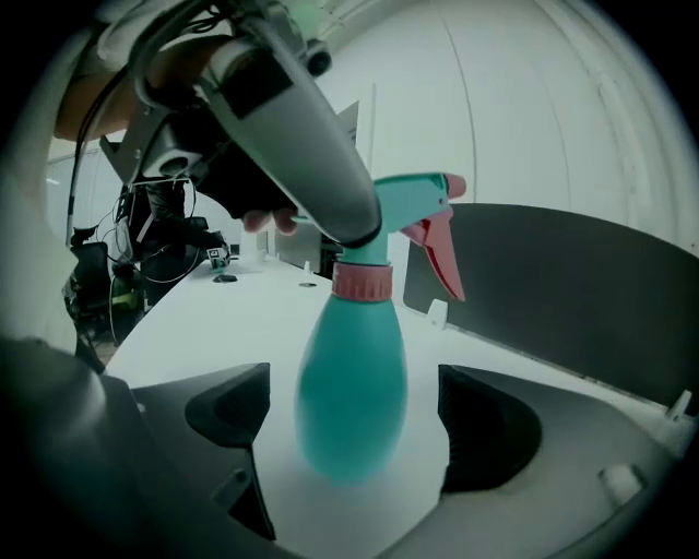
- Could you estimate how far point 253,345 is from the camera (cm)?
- 22.6 cm.
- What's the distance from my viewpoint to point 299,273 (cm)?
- 75.4 cm.
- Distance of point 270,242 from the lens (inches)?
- 64.3 in.
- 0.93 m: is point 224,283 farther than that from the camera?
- No.
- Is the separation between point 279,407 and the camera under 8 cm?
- No.
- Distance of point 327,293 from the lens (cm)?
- 50.5 cm.
